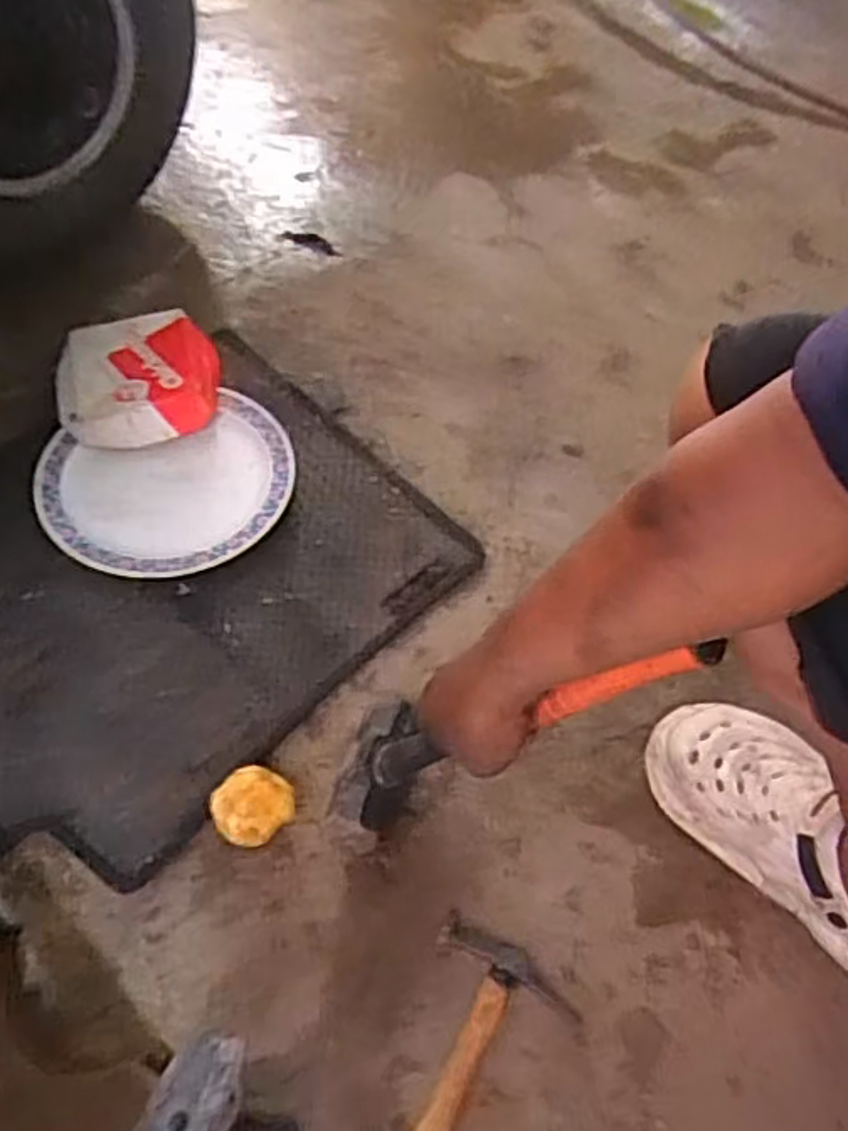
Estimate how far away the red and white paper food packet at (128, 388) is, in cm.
102.5
